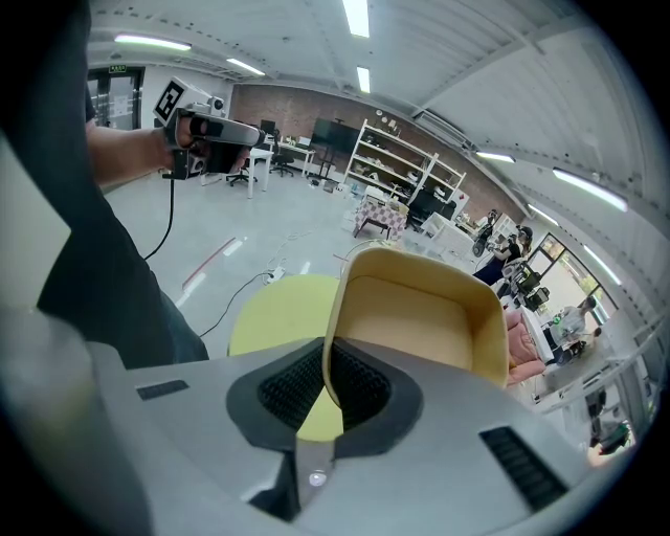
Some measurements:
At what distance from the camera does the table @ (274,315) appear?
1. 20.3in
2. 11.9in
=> 1
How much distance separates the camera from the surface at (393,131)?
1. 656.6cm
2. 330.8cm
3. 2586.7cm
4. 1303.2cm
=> 2
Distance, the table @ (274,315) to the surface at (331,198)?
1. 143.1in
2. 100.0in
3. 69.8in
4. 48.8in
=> 1
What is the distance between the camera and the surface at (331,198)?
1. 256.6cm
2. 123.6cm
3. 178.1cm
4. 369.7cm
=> 4
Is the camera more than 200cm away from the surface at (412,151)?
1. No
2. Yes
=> 2
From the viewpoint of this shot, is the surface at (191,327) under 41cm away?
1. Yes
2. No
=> 2
